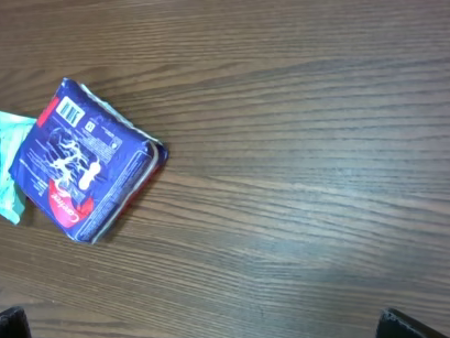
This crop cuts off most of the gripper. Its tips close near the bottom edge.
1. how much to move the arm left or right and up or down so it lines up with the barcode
13.3 centimeters left, 0.1 centimeters up.
